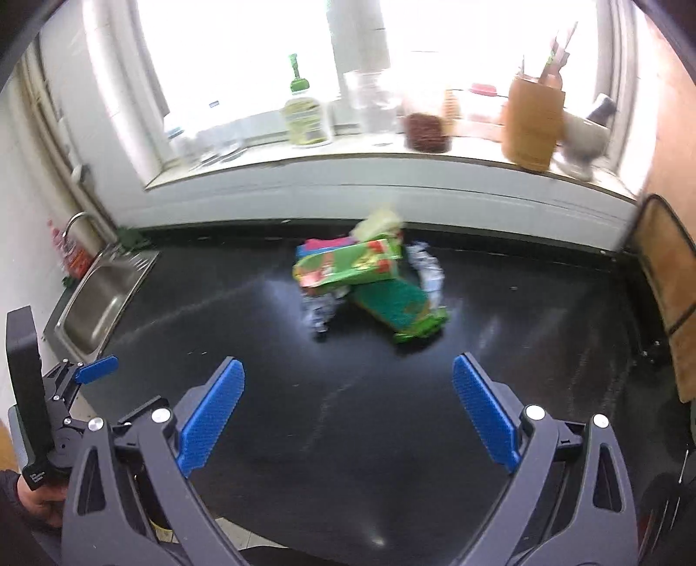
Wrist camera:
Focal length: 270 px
1. When you look at this picture and think about how far things are from the camera, which would you say is nearer, the spot at pixel 483,122 or the spot at pixel 195,86?
A) the spot at pixel 483,122
B) the spot at pixel 195,86
A)
2. Which of the spot at pixel 357,397 and the spot at pixel 306,166 is at the front, depth-wise?
A) the spot at pixel 357,397
B) the spot at pixel 306,166
A)
3. What depth would a depth sensor at the camera report for the spot at pixel 235,254?
A) 53.1 centimetres
B) 88.7 centimetres
A)
4. Is the spot at pixel 136,284 more distant from the camera than 40 centimetres?
A) No
B) Yes
B)
5. Measure the spot at pixel 195,86 to the spot at pixel 235,254, straight line.
A) 152.9 centimetres
B) 78.6 centimetres
C) 20.7 centimetres
D) 40.4 centimetres
D)
6. Please estimate how far the spot at pixel 483,122 lies from the spot at pixel 291,152.
A) 15.4 centimetres
B) 7.2 centimetres
C) 70.3 centimetres
D) 32.9 centimetres
D)
7. What's the distance to the spot at pixel 291,152 from the camera position?
A) 22.4 centimetres
B) 41.7 centimetres
B)
